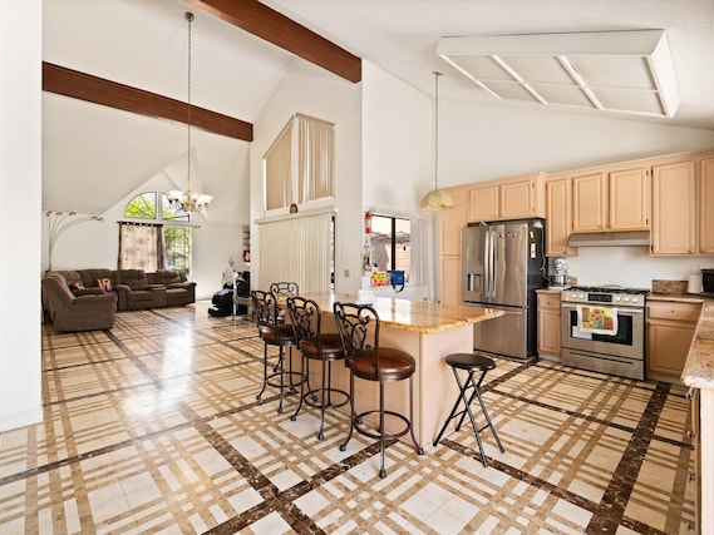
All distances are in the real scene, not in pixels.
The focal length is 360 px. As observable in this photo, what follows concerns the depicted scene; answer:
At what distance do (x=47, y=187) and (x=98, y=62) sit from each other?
3.21 meters

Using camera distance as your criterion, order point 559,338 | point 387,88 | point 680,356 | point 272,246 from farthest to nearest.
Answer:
point 272,246 > point 387,88 > point 559,338 > point 680,356

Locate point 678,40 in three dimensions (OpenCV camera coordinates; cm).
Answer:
(209, -148, 248)

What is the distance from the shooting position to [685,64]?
2.75 meters

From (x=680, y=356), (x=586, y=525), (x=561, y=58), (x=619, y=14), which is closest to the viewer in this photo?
(x=586, y=525)

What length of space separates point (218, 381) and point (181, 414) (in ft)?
2.64

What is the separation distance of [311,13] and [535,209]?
11.7 ft

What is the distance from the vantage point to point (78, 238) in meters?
8.72

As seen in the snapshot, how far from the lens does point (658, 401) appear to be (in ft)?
11.5

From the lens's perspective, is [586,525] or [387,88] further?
[387,88]

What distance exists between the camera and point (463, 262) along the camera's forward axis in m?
5.34

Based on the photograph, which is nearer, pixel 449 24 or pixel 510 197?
pixel 449 24

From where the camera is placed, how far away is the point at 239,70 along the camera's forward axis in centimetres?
658

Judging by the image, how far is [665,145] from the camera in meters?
4.38

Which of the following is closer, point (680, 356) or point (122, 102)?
point (680, 356)

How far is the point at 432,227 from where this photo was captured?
6441 millimetres

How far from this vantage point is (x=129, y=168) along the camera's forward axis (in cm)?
780

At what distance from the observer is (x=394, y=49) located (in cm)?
434

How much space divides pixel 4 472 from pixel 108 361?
2.55 m

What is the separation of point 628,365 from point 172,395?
4819 millimetres

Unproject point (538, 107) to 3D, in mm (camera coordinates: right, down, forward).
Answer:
(2449, -2175, 5050)

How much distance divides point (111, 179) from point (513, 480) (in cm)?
917

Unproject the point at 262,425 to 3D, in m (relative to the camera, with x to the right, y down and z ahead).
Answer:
(-0.76, 1.26, 2.85)
